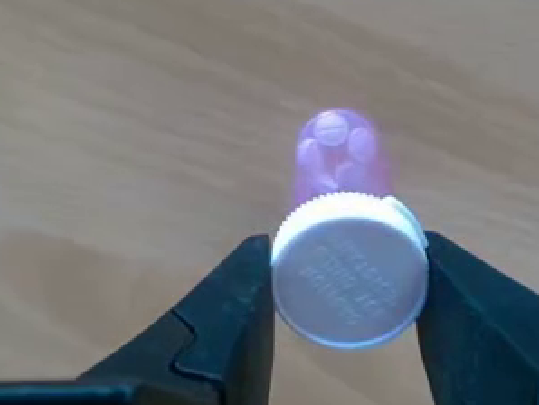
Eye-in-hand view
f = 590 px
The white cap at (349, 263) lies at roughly 9.0 cm from the camera.
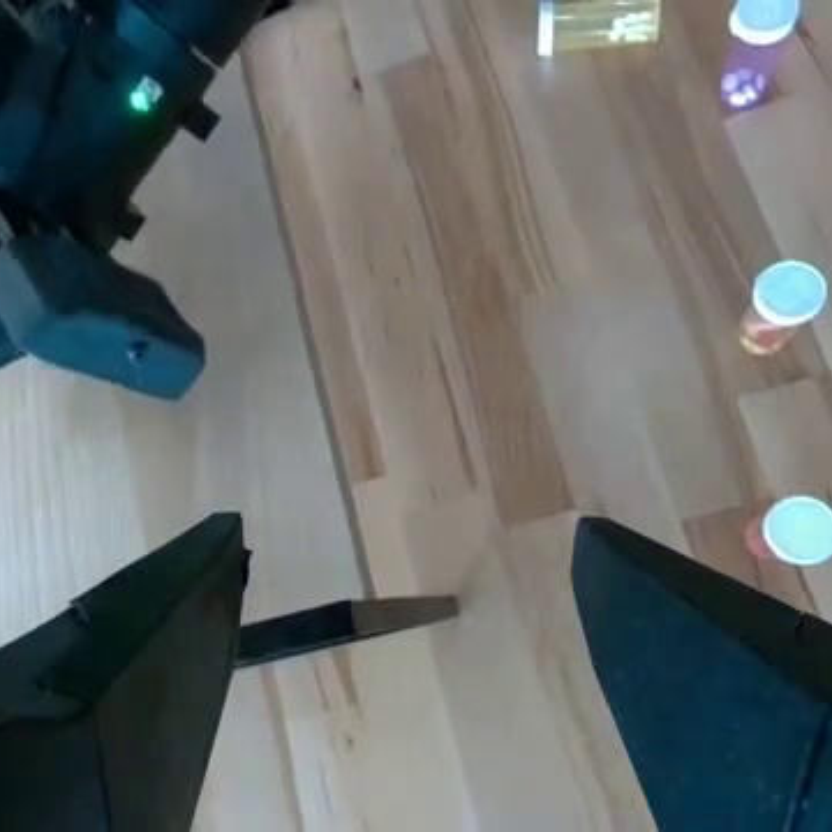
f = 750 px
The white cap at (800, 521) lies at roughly 29.1 cm from the camera.
